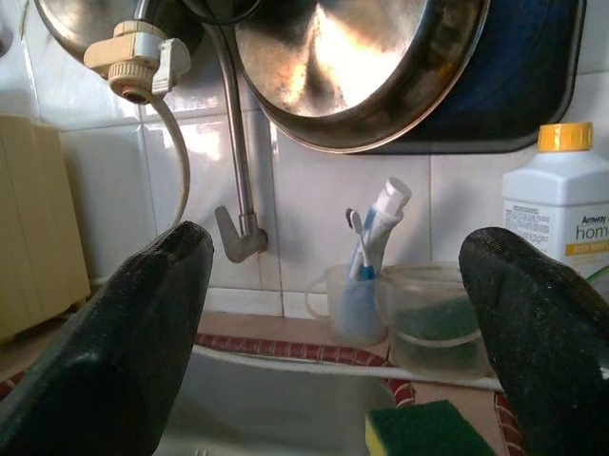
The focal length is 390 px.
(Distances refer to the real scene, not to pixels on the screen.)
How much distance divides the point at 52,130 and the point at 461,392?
1.985 ft

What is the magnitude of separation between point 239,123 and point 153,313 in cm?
42.6

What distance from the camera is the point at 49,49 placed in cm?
56.7

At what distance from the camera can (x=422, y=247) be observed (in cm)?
45.2

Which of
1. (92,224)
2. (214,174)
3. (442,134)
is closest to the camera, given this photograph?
(442,134)

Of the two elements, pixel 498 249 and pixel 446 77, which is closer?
pixel 498 249

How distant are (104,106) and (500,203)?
1.805 feet

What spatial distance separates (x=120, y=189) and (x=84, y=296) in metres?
0.175

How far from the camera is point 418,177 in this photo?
44.0 cm

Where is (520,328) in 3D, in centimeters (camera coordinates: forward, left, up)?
(7.3, -4.2, -2.1)

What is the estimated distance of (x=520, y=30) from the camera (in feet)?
1.102

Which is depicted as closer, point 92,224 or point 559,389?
point 559,389

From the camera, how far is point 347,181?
46.6 cm

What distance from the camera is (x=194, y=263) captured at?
8.6 centimetres

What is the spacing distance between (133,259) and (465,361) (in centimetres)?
34.7

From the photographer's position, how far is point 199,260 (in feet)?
0.292

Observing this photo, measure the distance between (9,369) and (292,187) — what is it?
392 mm

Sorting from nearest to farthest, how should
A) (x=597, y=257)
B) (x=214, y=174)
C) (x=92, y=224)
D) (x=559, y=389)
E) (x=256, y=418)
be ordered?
(x=559, y=389), (x=597, y=257), (x=256, y=418), (x=214, y=174), (x=92, y=224)

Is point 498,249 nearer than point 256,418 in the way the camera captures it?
Yes

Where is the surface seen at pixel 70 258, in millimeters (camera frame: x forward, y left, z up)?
(557, 347, -59)

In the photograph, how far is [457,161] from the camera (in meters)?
0.425

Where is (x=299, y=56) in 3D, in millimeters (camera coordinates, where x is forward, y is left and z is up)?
(383, 7, 164)

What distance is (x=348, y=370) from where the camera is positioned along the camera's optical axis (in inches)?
15.49
